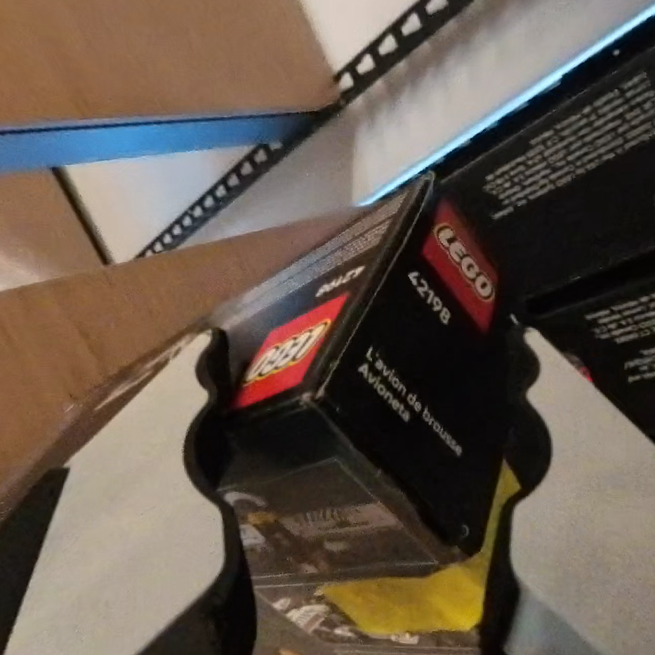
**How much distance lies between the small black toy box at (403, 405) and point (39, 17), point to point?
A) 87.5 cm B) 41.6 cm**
B)

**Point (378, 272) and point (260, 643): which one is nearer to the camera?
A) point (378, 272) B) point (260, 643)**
A)

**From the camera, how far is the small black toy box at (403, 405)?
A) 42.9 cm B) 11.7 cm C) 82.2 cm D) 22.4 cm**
B)

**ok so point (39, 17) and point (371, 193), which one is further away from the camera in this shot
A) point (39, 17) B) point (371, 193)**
B)

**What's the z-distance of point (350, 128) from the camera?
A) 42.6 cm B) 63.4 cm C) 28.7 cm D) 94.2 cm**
B)

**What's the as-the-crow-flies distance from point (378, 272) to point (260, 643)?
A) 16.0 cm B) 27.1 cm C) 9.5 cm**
A)

